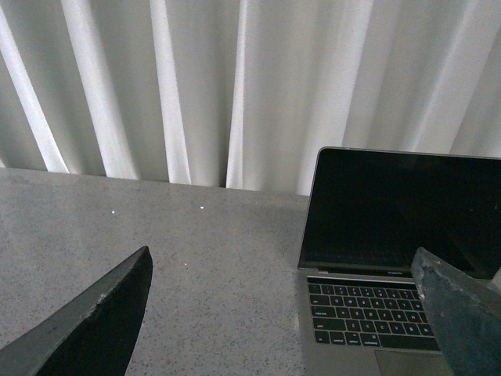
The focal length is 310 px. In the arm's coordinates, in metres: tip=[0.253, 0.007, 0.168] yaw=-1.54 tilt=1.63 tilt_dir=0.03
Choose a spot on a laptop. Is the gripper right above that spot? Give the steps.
Laptop: pixel (354, 316)
Where the gripper would land: below the image
Offset right in the image ≈ 0.136 m
Offset up in the image ≈ 0.209 m
Image right, in the arm's axes = (cos(yaw), sin(yaw)) = (cos(-1.54), sin(-1.54)) = (0.031, -1.000)
Image up, in the arm's axes = (-sin(yaw), cos(yaw)) = (1.000, 0.031)
Move = offset right × image right + offset up × image up = 0.136 × (0.031, -1.000) + 0.209 × (1.000, 0.031) = (0.213, -0.130) m
Goal = tip + move = (0.253, 0.007) + (0.213, -0.130) = (0.466, -0.123) m
Distance to move = √(0.213² + (-0.130)²) = 0.250 m
Lined up (within 0.02 m)? 0.250 ≥ 0.02, so no
